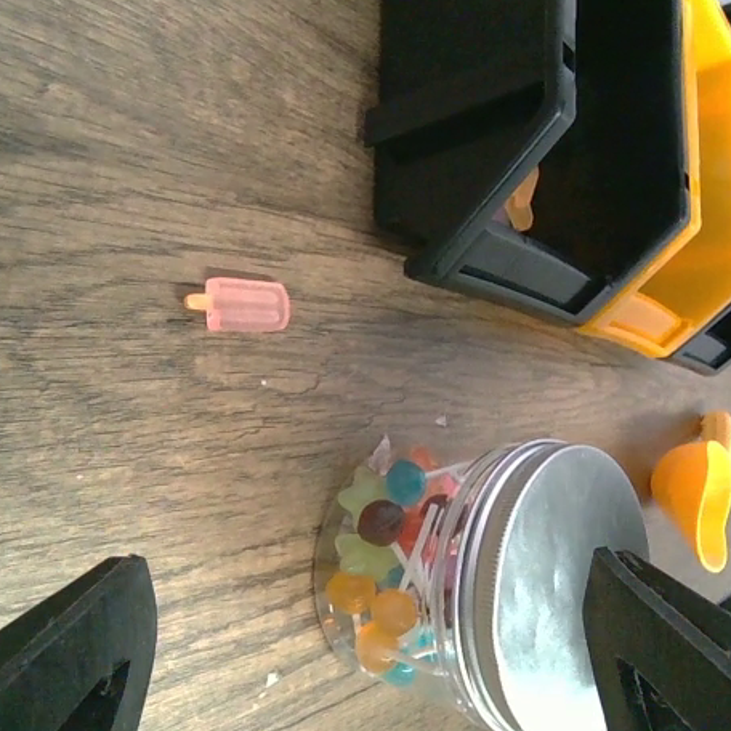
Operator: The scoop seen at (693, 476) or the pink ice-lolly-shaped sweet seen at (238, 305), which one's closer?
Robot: The pink ice-lolly-shaped sweet.
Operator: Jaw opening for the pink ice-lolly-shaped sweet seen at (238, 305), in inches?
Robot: Approx. 0.6 inches.
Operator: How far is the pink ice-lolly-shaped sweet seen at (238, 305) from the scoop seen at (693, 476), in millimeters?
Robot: Approx. 331 millimeters.
